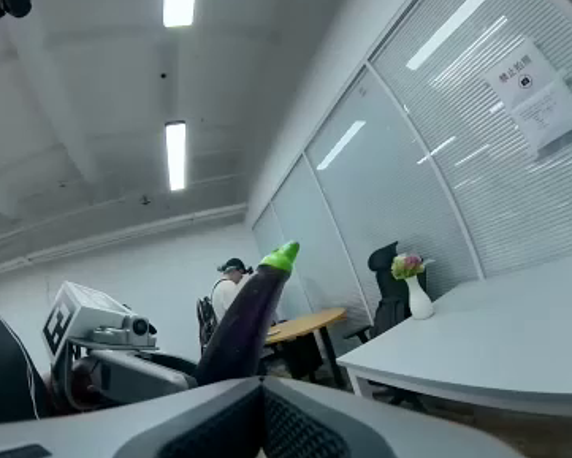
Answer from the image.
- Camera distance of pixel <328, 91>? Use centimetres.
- Approximately 212.9 centimetres.
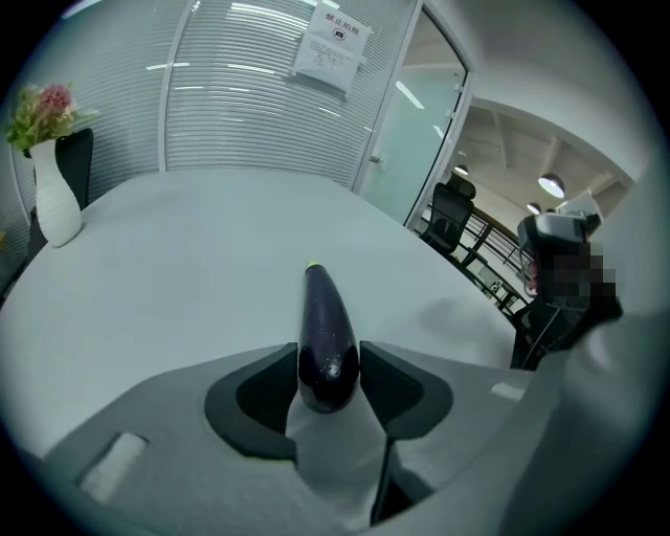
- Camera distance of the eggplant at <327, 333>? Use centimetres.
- Approximately 10.0 centimetres.
